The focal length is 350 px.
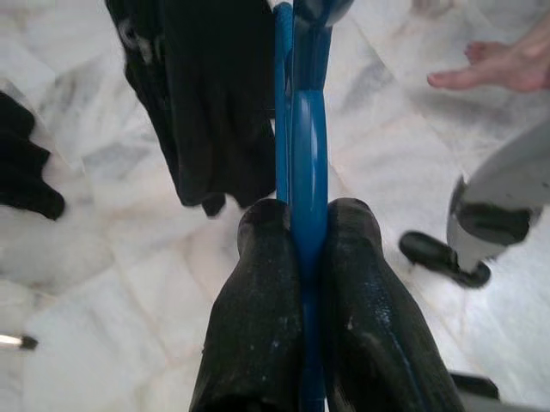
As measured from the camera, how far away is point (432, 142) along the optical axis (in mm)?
819

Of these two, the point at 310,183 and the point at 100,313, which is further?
the point at 100,313

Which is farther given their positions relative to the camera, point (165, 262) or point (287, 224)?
point (165, 262)

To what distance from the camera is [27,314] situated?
81.2 cm

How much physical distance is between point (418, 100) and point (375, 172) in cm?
22.7

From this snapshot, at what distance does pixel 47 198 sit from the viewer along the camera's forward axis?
84.1 centimetres

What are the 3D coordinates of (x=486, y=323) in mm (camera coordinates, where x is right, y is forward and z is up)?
(416, 675, -226)

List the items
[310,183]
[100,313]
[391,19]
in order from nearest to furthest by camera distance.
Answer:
[310,183] → [100,313] → [391,19]

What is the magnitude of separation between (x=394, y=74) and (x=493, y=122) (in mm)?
266

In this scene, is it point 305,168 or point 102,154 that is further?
point 102,154

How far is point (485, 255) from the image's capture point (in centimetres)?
51.1

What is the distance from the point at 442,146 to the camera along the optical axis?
81.2 centimetres

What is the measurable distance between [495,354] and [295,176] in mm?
769

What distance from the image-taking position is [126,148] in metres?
0.91

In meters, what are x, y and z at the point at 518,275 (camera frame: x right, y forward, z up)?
(0.495, 0.697, -0.136)

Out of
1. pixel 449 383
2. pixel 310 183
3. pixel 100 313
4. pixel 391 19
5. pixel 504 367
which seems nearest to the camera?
pixel 449 383

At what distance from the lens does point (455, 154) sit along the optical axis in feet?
2.63

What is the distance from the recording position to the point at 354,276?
0.209 feet

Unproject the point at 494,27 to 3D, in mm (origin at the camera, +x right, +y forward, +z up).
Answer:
(575, 899, 479)

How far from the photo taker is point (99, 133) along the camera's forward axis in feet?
3.07

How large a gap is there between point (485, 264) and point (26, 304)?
3.434ft

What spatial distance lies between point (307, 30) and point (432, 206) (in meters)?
0.78

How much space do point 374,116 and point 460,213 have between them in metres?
0.48
